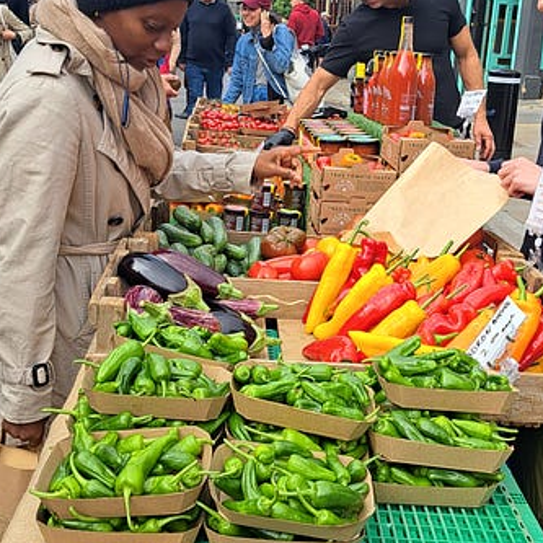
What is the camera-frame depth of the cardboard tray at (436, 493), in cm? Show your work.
Edge pixels: (374, 495), (491, 497)
Real span across the view ≈ 27.2 cm
Span in pixels = √((491 − 374)² + (497 − 495)²) = 117 px
Focal length ≈ 910 px
Depth = focal length × real span / span in pixels = 910 × 27.2 / 117 = 211.6 cm
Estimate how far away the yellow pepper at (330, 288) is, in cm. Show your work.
Edge pixels: (348, 243), (310, 334)
Real span across the view ≈ 34.4 cm
Span in pixels = √((348 − 310)² + (334 − 243)²) = 99 px
Depth = focal length × real span / span in pixels = 910 × 34.4 / 99 = 316.2 cm
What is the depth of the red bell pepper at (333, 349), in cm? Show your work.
Edge pixels: (302, 352), (361, 353)
Real span across the view ≈ 17.9 cm
Span in pixels = √((361 − 302)² + (353 − 352)²) = 59 px
Depth = focal length × real span / span in pixels = 910 × 17.9 / 59 = 276.1 cm
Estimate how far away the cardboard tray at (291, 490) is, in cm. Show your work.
Edge pixels: (208, 476), (373, 502)
Real span across the view ≈ 33.5 cm
Span in pixels = √((373 − 208)² + (502 − 476)²) = 167 px
Depth = focal length × real span / span in pixels = 910 × 33.5 / 167 = 182.5 cm
